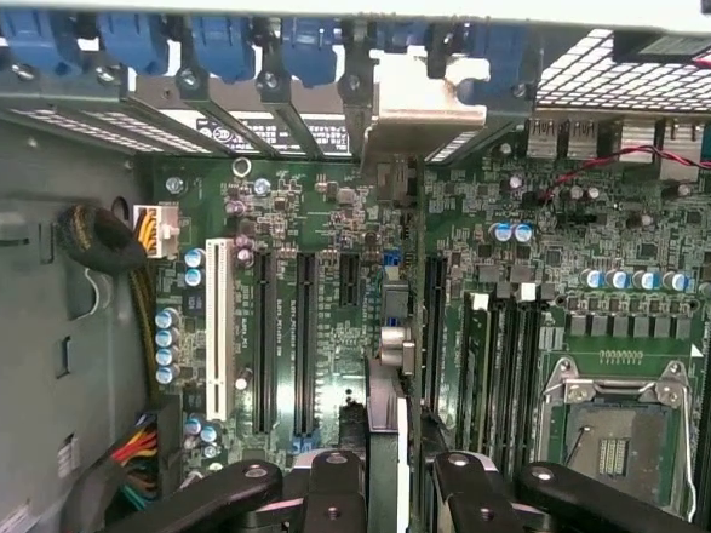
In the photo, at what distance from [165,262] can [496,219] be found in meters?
0.16

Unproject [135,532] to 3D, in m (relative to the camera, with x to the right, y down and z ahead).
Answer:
(-0.036, 0.044, 0.078)

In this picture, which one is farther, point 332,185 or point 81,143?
point 332,185

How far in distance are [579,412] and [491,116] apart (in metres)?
0.18

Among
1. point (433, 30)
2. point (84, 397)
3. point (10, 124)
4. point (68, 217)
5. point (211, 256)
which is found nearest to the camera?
point (433, 30)

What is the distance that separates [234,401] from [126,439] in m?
0.05

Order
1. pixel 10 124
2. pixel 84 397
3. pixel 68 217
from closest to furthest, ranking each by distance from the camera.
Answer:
pixel 10 124 → pixel 68 217 → pixel 84 397

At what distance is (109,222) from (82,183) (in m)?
0.02

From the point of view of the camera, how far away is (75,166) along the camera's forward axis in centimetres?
18.2

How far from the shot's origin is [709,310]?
23.1 cm

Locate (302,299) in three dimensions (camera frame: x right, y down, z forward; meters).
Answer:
(-0.026, 0.016, 0.232)

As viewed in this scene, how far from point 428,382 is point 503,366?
0.04 m

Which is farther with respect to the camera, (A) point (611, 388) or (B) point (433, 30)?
(A) point (611, 388)

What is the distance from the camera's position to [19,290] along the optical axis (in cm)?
15.5

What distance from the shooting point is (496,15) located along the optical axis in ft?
0.25

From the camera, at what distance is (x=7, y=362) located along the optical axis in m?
0.15

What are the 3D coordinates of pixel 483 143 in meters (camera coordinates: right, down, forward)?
(0.044, -0.042, 0.163)

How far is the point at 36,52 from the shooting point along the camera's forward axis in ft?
0.36

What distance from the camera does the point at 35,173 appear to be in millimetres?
160

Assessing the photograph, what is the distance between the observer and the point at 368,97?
0.12 meters

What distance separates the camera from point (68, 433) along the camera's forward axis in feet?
0.60

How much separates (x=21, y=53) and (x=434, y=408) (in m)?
0.21

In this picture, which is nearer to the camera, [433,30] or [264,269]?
[433,30]
